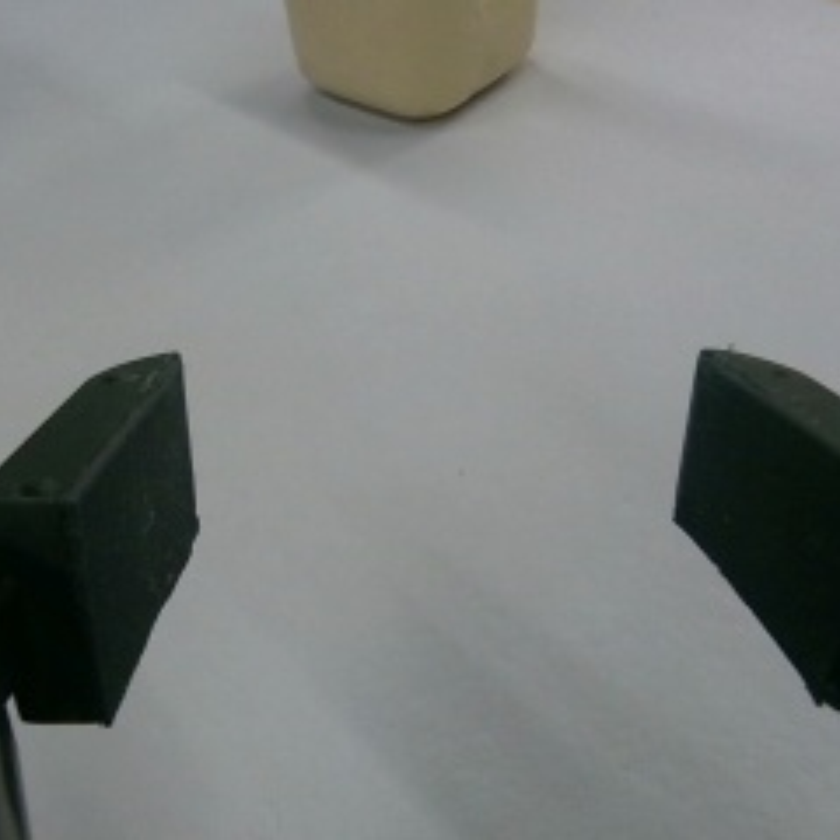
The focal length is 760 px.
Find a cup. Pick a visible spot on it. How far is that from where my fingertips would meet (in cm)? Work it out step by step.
Where the fingertips would meet: at (443, 464), depth ~ 11.2 cm
Cup: at (414, 54), depth ~ 27.9 cm
Forward = object depth - fingertip depth = 27.9 - 11.2 = 16.7 cm
Right of the fingertips ~ 0.3 cm
Down from the fingertips ~ -14.1 cm
Distance = sqrt(forward**2 + right**2 + down**2) = sqrt(16.7**2 + 0.3**2 + (-14.1)**2) = 21.9 cm
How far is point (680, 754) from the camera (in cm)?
14.3
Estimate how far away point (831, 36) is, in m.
0.323
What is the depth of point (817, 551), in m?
0.081
